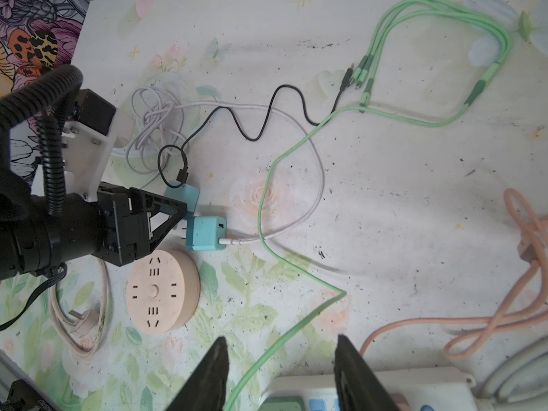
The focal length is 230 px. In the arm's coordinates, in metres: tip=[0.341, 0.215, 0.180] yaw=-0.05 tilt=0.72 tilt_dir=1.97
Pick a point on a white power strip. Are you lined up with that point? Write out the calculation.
White power strip: pixel (421, 388)
Going straight down, the gripper lands at: (335, 293)
Error right in the image: about 0.071 m
Error up in the image: about -0.065 m
Image right, in the arm's axes = (cos(yaw), sin(yaw)) = (cos(-0.05), sin(-0.05)) = (0.999, -0.050)
Image up, in the arm's axes = (-sin(yaw), cos(yaw)) = (0.050, 0.999)
Move = error right * image right + error up * image up = 0.071 * (0.999, -0.050) + (-0.065) * (0.050, 0.999) = (0.068, -0.068) m
New position = tip + move = (0.341, 0.215) + (0.068, -0.068) = (0.409, 0.147) m
Length of the move = sqrt(0.068^2 + (-0.068)^2) = 0.096 m
Lined up (within 0.02 m)? 0.096 >= 0.02, so no
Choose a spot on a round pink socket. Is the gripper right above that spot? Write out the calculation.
Round pink socket: pixel (162, 291)
Going straight down, the gripper lands at: (335, 293)
Error right in the image: about -0.213 m
Error up in the image: about -0.003 m
Image right, in the arm's axes = (cos(yaw), sin(yaw)) = (cos(-0.05), sin(-0.05)) = (0.999, -0.050)
Image up, in the arm's axes = (-sin(yaw), cos(yaw)) = (0.050, 0.999)
Move = error right * image right + error up * image up = -0.213 * (0.999, -0.050) + (-0.003) * (0.050, 0.999) = (-0.213, 0.008) m
New position = tip + move = (0.341, 0.215) + (-0.213, 0.008) = (0.128, 0.223) m
Length of the move = sqrt((-0.213)^2 + 0.008^2) = 0.213 m
Lined up (within 0.02 m)? 0.213 >= 0.02, so no
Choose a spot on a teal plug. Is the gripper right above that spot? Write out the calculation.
Teal plug: pixel (185, 192)
Going straight down, the gripper lands at: (335, 293)
Error right in the image: about -0.189 m
Error up in the image: about 0.119 m
Image right, in the arm's axes = (cos(yaw), sin(yaw)) = (cos(-0.05), sin(-0.05)) = (0.999, -0.050)
Image up, in the arm's axes = (-sin(yaw), cos(yaw)) = (0.050, 0.999)
Move = error right * image right + error up * image up = -0.189 * (0.999, -0.050) + 0.119 * (0.050, 0.999) = (-0.183, 0.128) m
New position = tip + move = (0.341, 0.215) + (-0.183, 0.128) = (0.158, 0.343) m
Length of the move = sqrt((-0.183)^2 + 0.128^2) = 0.223 m
Lined up (within 0.02 m)? 0.223 >= 0.02, so no
